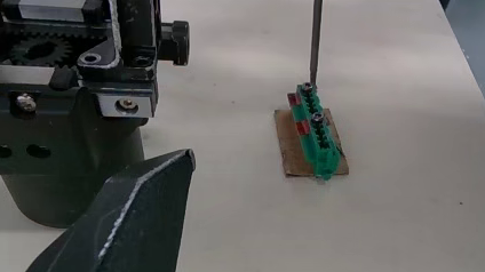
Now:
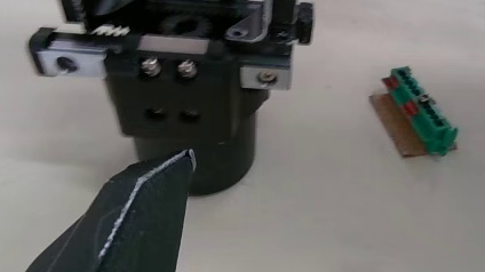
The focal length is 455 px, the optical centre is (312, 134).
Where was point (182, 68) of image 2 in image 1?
[21, 100]
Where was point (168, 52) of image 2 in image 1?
[7, 83]
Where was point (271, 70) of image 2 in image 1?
[131, 97]
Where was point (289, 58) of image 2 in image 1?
[152, 84]
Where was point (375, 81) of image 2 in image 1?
[282, 96]
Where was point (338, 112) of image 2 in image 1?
[239, 130]
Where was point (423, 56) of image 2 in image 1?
[334, 67]
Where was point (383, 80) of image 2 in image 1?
[289, 96]
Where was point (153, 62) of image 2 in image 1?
out of view
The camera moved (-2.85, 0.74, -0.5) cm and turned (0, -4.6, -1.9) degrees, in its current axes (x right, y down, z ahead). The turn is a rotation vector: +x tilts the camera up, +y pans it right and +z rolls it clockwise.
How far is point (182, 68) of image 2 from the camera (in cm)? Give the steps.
Same point in image 1: (21, 100)
Lens distortion: small
Corrected for the turn = (21, 100) rotated by (0, 4.6, 1.9) degrees = (71, 93)
Shift in x = 71 - 182 = -111 px
Pixels from centre = 71 - 312 = -241 px
Depth = (focal length * move right - pixels from centre * move ahead) / shift = (455 * (-2.85) - (-241) * (-0.5)) / (-111) = (-1296.75 - 120.5) / (-111) = -1417.25 / (-111) = 12.8 cm
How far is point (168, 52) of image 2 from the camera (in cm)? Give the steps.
Same point in image 1: (7, 83)
Lens distortion: too large to triangulate
Depth by eye ≈ 12.4 cm
